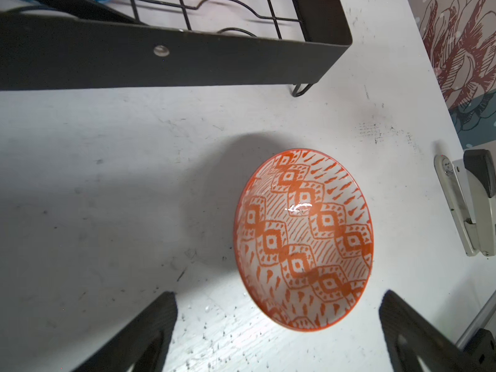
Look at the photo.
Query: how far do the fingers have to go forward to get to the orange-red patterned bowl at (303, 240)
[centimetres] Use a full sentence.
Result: Only counting the approach direction, the orange-red patterned bowl is forward of the fingertip plane by 9.2 cm.
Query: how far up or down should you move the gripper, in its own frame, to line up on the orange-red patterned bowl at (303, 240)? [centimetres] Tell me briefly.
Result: The gripper should go 4.9 cm down.
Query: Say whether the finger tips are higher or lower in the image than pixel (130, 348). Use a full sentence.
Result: The finger tips are higher in the image.
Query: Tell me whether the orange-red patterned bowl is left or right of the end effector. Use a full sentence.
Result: With respect to the fingers, the orange-red patterned bowl is located on the right.
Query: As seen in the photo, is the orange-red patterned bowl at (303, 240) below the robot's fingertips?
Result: No.
